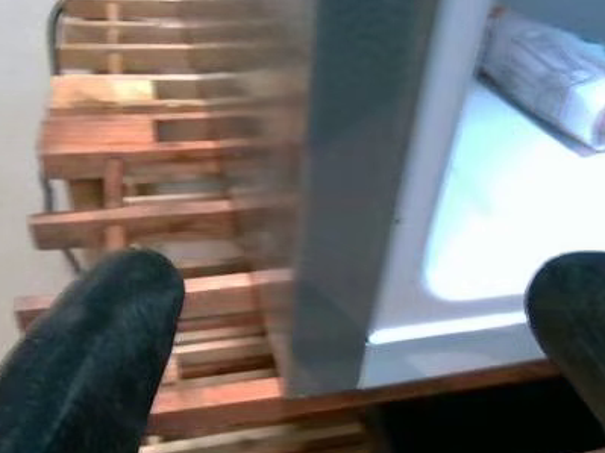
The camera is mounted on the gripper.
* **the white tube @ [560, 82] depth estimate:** 9.4 in
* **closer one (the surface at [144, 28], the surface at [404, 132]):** The surface at [404, 132]
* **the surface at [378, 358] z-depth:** 6.7 in
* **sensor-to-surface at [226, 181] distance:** 10.3 in
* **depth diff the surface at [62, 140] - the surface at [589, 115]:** 1.6 in
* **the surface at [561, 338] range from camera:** 3.6 in
